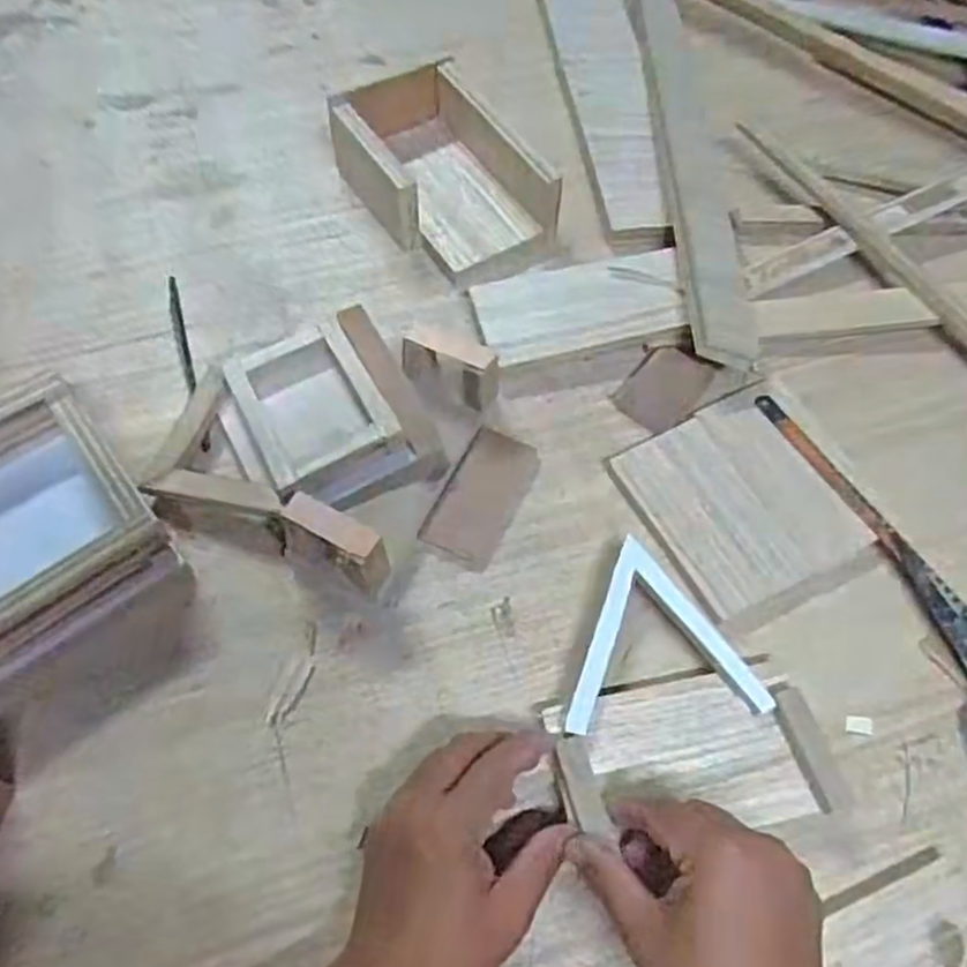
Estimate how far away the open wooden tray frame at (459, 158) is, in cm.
60.9
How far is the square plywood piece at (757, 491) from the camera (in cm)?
50.9
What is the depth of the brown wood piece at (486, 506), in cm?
51.6
